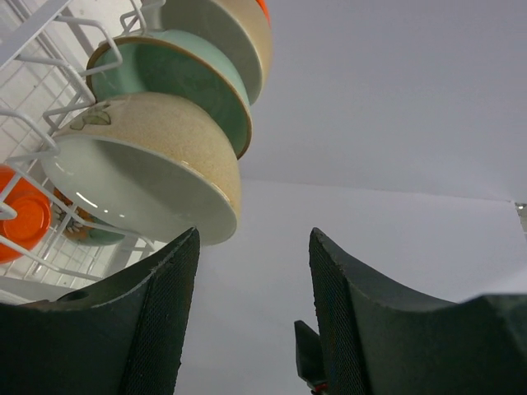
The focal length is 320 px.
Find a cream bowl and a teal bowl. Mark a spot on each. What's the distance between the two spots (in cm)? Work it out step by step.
Cream bowl: pixel (145, 160), depth ≈ 22.2 cm
Teal bowl: pixel (173, 62), depth ≈ 22.3 cm
Gap across the image ≈ 7.2 cm
Depth gap = 22.3 - 22.2 = 0.1 cm
Total distance = √(gap across the image² + depth gap²) = √(7.2² + 0.1²) = 7.2 cm
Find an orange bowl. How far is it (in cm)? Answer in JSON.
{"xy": [28, 228], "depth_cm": 31.3}
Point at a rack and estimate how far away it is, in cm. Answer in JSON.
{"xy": [44, 40], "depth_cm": 40.3}
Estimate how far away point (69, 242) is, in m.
0.487
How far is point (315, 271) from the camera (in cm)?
12.2
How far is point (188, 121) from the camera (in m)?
0.166
